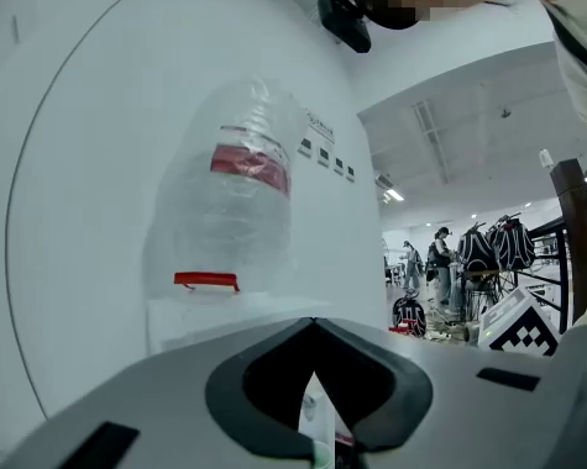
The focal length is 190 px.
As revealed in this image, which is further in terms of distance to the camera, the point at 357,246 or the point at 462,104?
the point at 462,104

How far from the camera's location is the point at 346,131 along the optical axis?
112.0 cm

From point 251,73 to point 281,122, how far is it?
0.51 metres

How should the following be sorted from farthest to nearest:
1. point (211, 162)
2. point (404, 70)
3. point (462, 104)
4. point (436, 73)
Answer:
point (462, 104) → point (404, 70) → point (436, 73) → point (211, 162)

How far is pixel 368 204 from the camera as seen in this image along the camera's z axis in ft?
3.99

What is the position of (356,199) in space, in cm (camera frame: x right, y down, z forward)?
(38.9, -22.0, 109.7)

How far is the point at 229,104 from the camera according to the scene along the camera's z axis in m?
0.33

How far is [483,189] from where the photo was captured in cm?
347.4

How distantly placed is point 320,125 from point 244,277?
921 mm

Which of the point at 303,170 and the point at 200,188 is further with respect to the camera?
the point at 303,170

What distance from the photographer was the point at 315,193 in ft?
2.73

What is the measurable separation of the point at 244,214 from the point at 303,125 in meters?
0.32

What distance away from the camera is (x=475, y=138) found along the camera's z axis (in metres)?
2.56

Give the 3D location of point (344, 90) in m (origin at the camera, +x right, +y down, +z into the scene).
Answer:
(0.367, -1.133, 1.192)

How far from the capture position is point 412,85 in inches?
40.91

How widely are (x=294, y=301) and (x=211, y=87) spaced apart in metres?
0.81

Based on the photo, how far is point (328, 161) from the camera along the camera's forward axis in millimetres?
928
